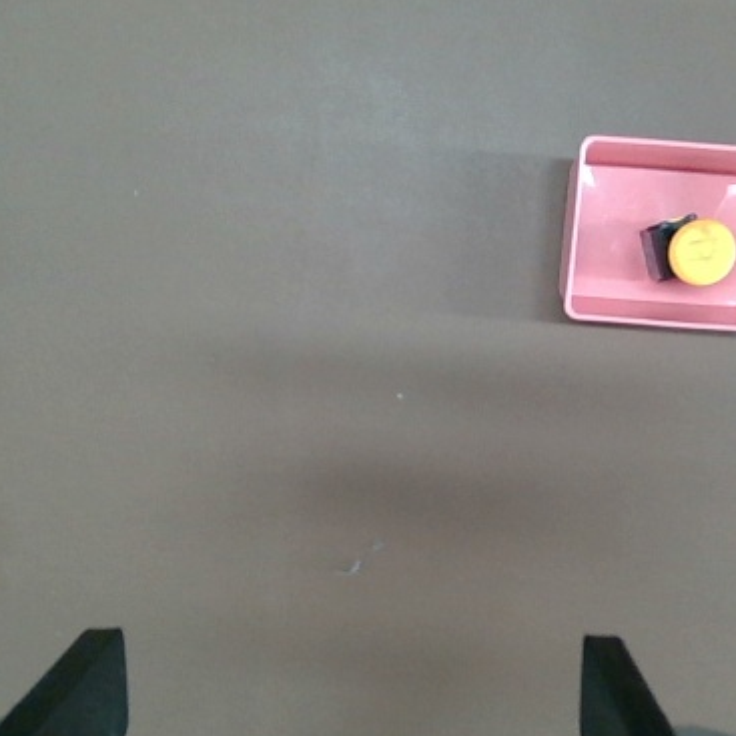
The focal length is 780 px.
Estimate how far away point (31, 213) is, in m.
0.53
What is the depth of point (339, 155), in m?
0.53
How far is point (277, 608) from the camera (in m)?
0.58
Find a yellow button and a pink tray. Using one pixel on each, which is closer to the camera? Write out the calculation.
Yellow button: pixel (702, 247), depth ~ 45.3 cm
Pink tray: pixel (632, 183), depth ~ 52.3 cm
Compare the depths: 45.3 < 52.3
Closer to the camera: yellow button
